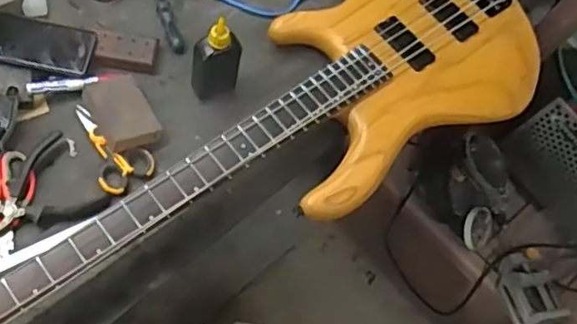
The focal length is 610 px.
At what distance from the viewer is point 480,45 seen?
92.7 cm

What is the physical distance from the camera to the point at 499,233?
1299 mm

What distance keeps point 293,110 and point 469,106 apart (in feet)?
0.803

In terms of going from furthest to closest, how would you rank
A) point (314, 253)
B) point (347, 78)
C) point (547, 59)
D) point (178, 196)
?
point (314, 253) > point (547, 59) > point (347, 78) > point (178, 196)

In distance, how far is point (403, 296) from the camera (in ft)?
5.068

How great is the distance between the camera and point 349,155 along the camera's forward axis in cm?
81.8

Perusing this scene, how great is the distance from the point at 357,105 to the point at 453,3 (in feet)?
0.769

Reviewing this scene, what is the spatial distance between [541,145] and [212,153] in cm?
77.8

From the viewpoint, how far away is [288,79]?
0.918 meters

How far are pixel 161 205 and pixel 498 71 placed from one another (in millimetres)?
505

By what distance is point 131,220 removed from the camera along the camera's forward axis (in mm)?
694

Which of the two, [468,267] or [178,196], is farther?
[468,267]

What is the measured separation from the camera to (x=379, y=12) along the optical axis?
91.9 cm

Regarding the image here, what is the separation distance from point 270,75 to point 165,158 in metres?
0.205

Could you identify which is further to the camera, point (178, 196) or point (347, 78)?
point (347, 78)

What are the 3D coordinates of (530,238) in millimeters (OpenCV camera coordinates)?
(462, 152, 1258)

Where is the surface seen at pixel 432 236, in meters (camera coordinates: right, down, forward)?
(0.287, 0.155, 1.287)

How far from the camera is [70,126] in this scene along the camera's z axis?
2.618 ft

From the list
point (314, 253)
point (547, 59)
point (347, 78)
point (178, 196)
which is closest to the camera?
point (178, 196)

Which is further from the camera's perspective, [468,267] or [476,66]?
[468,267]

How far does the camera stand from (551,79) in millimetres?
1217

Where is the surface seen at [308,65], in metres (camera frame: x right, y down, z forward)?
(0.026, -0.141, 0.935)

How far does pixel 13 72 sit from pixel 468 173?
0.821 meters
